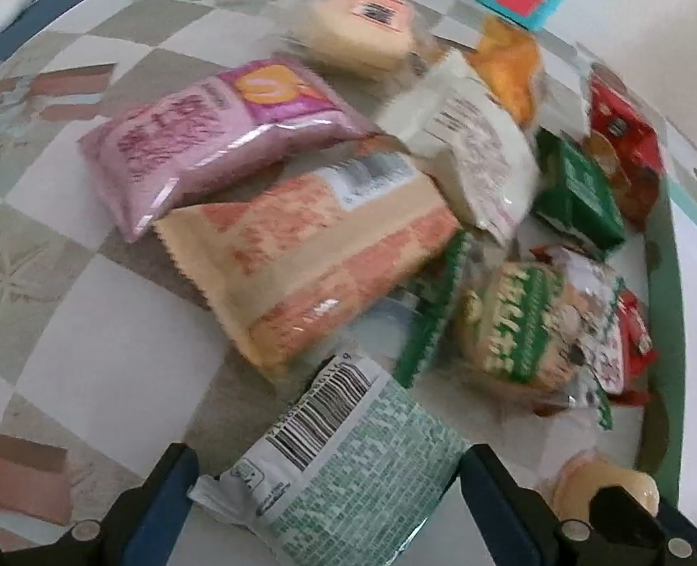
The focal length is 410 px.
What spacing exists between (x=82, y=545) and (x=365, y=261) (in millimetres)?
107

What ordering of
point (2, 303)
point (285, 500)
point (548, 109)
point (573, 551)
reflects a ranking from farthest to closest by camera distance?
point (548, 109) → point (2, 303) → point (285, 500) → point (573, 551)

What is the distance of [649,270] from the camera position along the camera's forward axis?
0.701 feet

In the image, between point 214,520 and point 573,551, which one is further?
point 214,520

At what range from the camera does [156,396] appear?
11.9cm

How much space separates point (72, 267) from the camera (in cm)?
12.9

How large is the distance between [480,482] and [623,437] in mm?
125

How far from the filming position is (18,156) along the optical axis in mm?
142

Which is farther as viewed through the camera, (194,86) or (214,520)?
(194,86)

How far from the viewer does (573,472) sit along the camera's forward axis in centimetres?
14.0

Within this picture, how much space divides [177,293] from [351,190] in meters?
0.070

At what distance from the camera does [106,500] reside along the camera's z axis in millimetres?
100

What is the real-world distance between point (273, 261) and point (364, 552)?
85 mm

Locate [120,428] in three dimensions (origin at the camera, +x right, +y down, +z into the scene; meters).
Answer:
(-0.076, 0.046, 0.112)

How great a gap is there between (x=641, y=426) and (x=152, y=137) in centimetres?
26.1

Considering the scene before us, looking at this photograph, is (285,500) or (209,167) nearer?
(285,500)

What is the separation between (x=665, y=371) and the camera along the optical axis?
0.169 metres

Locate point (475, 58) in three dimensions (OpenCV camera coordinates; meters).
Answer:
(0.069, -0.124, 0.187)

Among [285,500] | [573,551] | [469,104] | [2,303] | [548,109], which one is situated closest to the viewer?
[573,551]

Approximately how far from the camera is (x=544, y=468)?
0.143 metres

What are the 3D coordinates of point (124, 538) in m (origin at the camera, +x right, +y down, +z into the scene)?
(-0.044, 0.049, 0.058)

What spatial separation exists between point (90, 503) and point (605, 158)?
0.308m

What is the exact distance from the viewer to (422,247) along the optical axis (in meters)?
0.139
